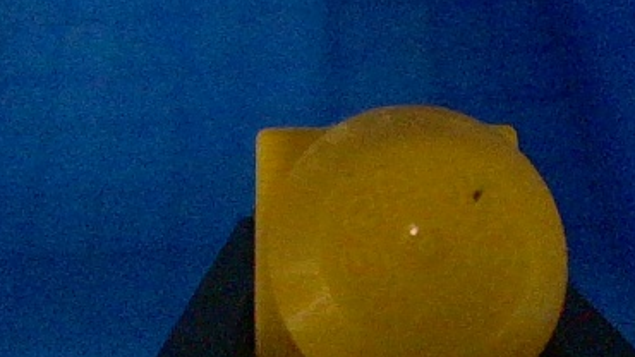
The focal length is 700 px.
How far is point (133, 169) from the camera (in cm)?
31.4
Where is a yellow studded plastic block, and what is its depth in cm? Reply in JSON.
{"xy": [412, 246], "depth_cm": 6.2}
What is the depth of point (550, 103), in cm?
31.5
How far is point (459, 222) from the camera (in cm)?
6.4
